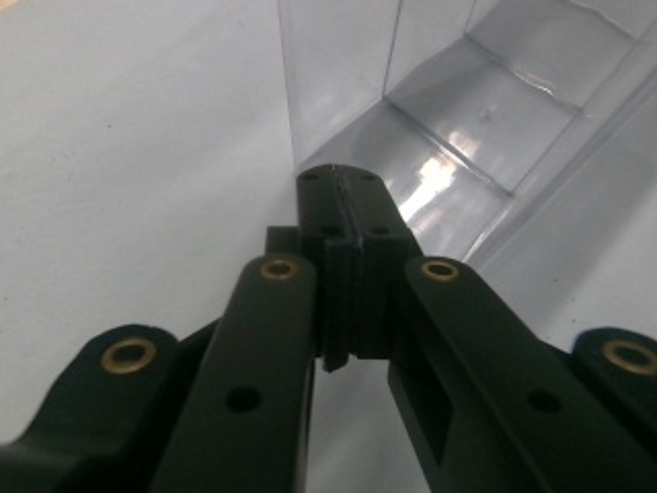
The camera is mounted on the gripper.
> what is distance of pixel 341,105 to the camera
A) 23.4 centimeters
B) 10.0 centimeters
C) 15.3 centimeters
C
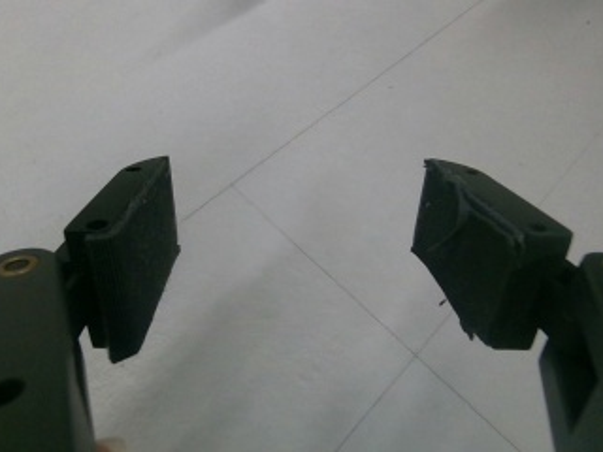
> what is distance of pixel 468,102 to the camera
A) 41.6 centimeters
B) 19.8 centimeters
B
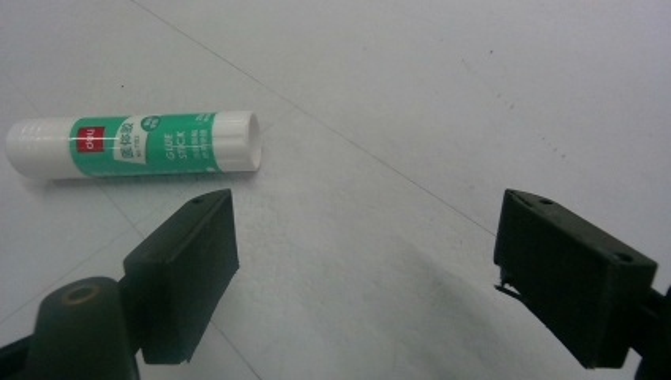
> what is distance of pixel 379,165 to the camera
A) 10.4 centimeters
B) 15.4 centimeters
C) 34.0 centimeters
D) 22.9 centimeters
B
